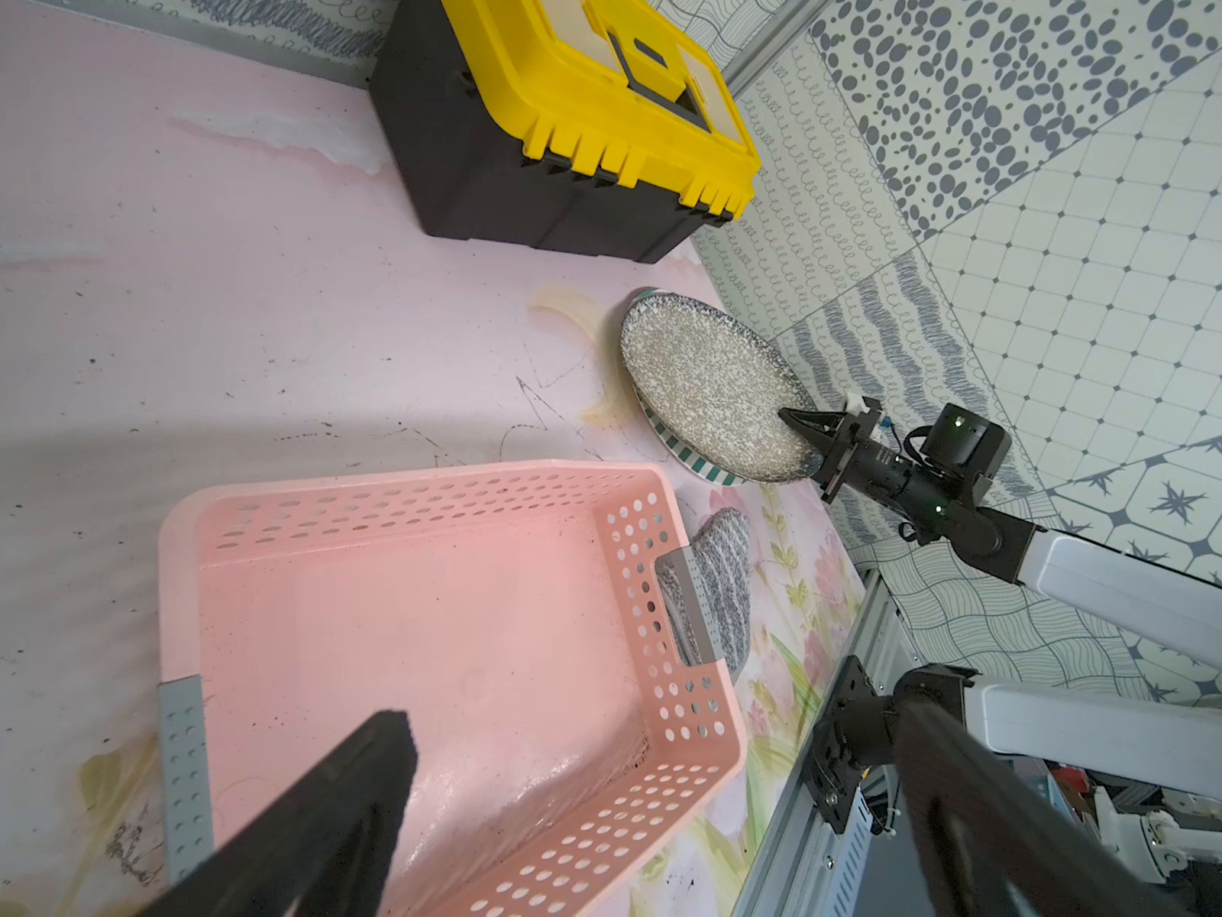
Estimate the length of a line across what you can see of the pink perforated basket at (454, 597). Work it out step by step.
Real size ≈ 30.1 cm
Edge pixels: (162, 707), (728, 679)
Size in pixels = √((728 − 162)² + (707 − 679)²) = 567 px
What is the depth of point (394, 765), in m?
0.091
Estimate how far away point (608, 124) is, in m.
0.386
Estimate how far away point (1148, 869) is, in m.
1.027
